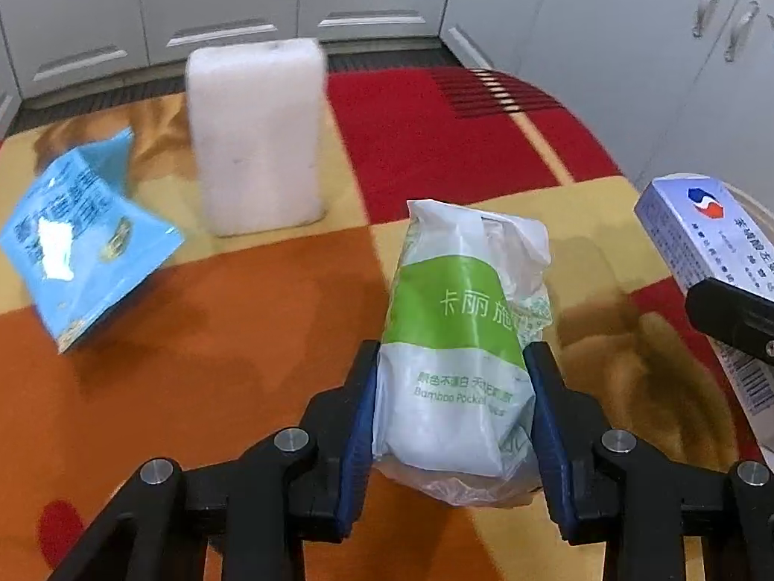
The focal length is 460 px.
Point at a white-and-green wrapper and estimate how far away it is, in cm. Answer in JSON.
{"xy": [469, 301], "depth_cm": 10.3}
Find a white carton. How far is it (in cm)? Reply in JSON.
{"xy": [702, 231], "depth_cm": 15.1}
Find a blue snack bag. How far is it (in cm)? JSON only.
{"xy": [80, 245], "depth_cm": 15.0}
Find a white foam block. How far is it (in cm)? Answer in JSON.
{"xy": [255, 100], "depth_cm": 16.0}
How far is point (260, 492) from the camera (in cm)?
6.3
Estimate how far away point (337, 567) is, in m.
0.128
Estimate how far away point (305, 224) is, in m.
0.220
